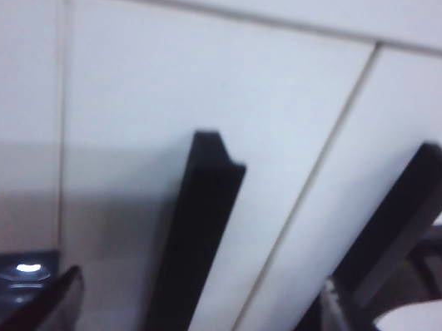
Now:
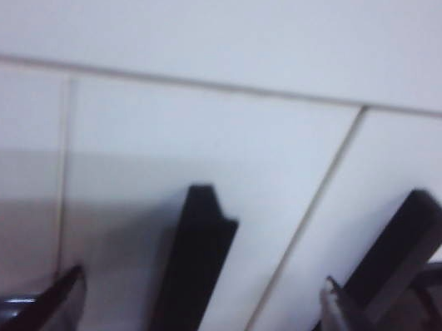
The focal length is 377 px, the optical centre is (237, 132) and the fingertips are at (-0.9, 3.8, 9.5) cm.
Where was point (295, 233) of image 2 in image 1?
[300, 192]
